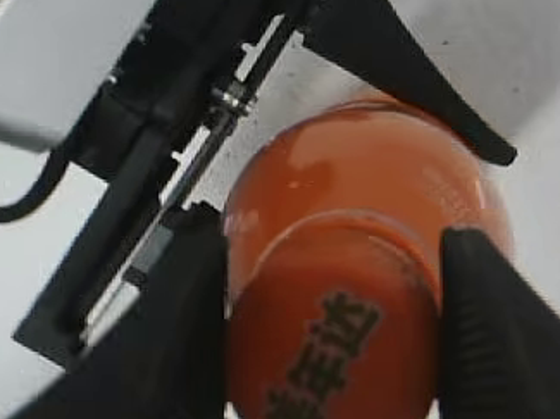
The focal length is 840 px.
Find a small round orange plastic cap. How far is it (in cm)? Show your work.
Location: (331, 350)
Edge pixels: (228, 348), (436, 348)
Size in the image = 436 - 228 = 208 px
Physical size ≈ 2.7 cm
Distance from the camera = focal length * physical size / size in the image = 840 * 2.7 / 208 = 10.9 cm
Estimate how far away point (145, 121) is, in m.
0.19
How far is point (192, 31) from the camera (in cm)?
19.5
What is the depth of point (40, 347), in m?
0.21
